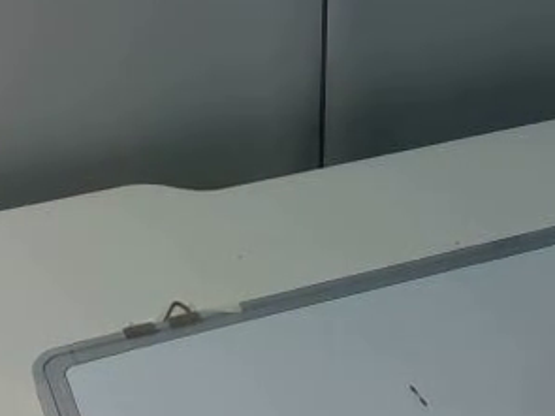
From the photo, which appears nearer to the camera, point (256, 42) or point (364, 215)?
point (364, 215)

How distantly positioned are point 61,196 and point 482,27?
0.338 metres

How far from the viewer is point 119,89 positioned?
2.695 feet

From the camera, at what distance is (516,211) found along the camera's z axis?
0.769 metres

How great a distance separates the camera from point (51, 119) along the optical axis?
2.683 ft

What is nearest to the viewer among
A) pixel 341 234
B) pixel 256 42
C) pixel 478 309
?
pixel 478 309

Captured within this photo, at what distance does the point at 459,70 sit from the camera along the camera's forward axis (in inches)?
35.68

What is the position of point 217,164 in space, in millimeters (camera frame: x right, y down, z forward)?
(-46, -33, 880)

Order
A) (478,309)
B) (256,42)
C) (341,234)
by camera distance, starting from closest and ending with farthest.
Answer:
(478,309) → (341,234) → (256,42)

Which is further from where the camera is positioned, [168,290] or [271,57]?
[271,57]

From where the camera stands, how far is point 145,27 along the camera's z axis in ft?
2.629

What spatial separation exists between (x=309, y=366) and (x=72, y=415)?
0.131 metres

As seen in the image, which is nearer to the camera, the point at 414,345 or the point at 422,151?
the point at 414,345

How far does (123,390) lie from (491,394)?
0.630ft

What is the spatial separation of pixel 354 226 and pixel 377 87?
0.549 feet

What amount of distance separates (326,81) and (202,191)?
124mm

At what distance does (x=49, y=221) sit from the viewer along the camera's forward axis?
2.536 feet

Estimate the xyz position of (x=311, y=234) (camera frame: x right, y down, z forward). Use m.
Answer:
(0.022, 0.017, 0.750)

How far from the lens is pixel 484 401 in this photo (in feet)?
1.967

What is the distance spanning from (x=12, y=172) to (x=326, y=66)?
0.243m

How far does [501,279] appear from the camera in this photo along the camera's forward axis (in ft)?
2.266

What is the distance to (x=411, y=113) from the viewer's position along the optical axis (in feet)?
2.992

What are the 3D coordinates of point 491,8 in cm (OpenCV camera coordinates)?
(15.5, -14.5, 88.6)
